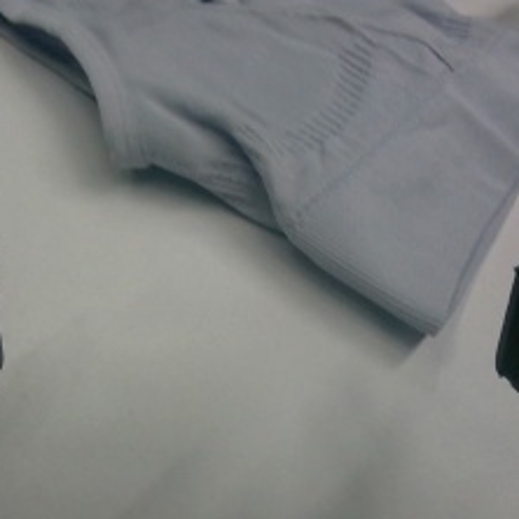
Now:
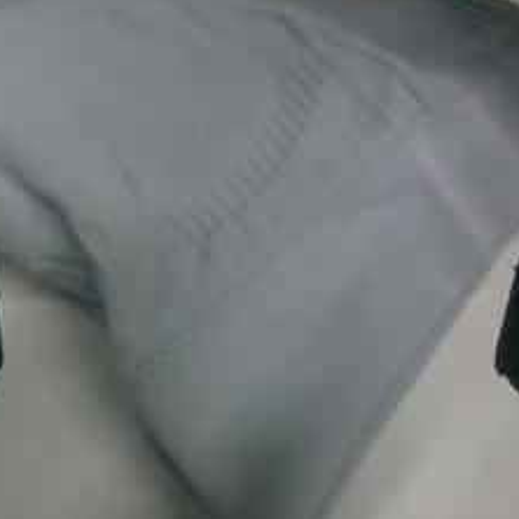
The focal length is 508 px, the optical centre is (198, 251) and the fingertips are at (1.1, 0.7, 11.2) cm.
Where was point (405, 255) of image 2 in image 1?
[462, 159]
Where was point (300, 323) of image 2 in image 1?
[400, 194]
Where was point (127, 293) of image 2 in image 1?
[280, 170]
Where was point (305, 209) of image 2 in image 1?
[382, 128]
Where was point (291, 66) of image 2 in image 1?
[347, 48]
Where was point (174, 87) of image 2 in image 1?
[267, 66]
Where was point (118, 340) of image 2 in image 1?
[278, 199]
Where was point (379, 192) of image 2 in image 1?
[433, 118]
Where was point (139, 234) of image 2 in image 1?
[276, 140]
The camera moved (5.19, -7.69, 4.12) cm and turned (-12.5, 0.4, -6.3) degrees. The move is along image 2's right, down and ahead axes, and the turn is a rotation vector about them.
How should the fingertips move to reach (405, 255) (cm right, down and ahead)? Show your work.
Match in image 1: (462, 159)
Lens distortion: small
Corrected for the turn = (462, 159) rotated by (12.5, -0.4, 6.3) degrees = (488, 71)
Disparity in y = 71 - 255 = -184 px
Pixels from centre = 71 - 251 = -180 px
Depth = (focal length * move down - pixels from centre * move ahead) / disparity = (508 * (-7.69) - (-180) * 4.12) / (-184) = (-3906.52 - (-741.6)) / (-184) = -3164.92 / (-184) = 17.2 cm
Right of the camera = (x - centre x) * depth / focal length = (405 - 198) * 17.2 / 508 = 7.0 cm
Down from the camera = (y - centre y) * depth / focal length = (255 - 251) * 17.2 / 508 = 0.1 cm
Offset = (right, down, depth) - fingertips = (7.0, 0.1, 17.2) - (1.1, 0.7, 11.2) = (5.9, -0.6, 6.0) cm
Would the fingertips close on that exact spot? no
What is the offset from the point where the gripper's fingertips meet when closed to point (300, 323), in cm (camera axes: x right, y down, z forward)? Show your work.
Match in image 1: (400, 194)
Lens distortion: small
Corrected for the turn = (400, 194) rotated by (12.5, -0.4, 6.3) degrees = (416, 102)
Disparity in y = 102 - 323 = -221 px
Pixels from centre = 102 - 251 = -149 px
Depth = (focal length * move down - pixels from centre * move ahead) / disparity = (508 * (-7.69) - (-149) * 4.12) / (-221) = (-3906.52 - (-613.88)) / (-221) = -3292.64 / (-221) = 14.9 cm
Right of the camera = (x - centre x) * depth / focal length = (300 - 198) * 14.9 / 508 = 3.0 cm
Down from the camera = (y - centre y) * depth / focal length = (323 - 251) * 14.9 / 508 = 2.1 cm
Offset = (right, down, depth) - fingertips = (3.0, 2.1, 14.9) - (1.1, 0.7, 11.2) = (1.9, 1.4, 3.7) cm
Would the fingertips close on that exact spot? no
